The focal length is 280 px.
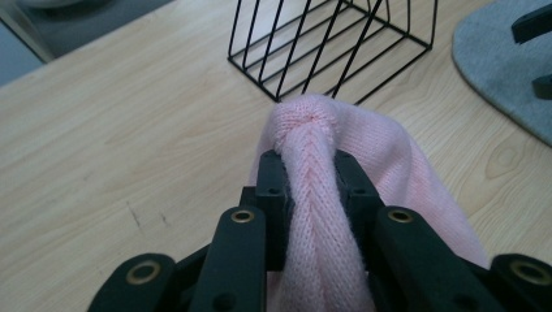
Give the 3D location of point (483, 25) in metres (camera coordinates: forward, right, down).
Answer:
(0.342, 0.253, -0.160)

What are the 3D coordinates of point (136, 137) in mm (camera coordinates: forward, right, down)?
(302, -150, -20)

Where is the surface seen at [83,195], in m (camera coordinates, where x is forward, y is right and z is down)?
(0.270, -0.185, 0.038)

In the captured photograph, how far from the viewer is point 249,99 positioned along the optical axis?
1.040 ft

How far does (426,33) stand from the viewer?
0.351 m

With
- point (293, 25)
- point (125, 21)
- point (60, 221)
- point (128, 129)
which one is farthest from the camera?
point (125, 21)

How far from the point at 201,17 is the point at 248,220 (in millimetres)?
408

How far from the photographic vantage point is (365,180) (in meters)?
0.088

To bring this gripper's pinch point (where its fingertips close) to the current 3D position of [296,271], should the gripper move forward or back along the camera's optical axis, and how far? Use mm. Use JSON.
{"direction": "back", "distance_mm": 35}

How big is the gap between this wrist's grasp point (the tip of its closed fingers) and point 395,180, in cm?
7.4

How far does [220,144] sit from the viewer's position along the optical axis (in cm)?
28.9

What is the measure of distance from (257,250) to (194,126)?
0.261 meters

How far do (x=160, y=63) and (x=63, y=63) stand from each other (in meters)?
0.139

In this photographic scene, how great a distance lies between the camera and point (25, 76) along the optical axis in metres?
0.365

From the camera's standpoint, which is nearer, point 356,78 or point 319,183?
point 319,183

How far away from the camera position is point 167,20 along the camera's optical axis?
0.407 m

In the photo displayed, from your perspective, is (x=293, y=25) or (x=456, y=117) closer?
(x=456, y=117)

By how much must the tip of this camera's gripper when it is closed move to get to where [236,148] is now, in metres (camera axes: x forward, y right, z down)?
(0.171, -0.050, -0.015)

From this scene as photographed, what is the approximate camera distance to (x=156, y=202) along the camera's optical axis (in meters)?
0.261

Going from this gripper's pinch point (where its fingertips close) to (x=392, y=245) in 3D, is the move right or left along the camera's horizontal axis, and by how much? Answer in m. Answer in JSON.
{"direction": "right", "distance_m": 0.017}

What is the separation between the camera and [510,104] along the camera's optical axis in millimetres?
277

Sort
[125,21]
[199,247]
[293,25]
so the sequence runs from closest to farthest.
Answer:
[199,247], [293,25], [125,21]

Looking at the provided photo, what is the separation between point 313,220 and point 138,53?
0.382 m

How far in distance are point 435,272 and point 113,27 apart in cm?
169.7

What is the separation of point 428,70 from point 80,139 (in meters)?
0.395

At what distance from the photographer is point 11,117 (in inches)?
12.94

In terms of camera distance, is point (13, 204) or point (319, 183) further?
point (13, 204)
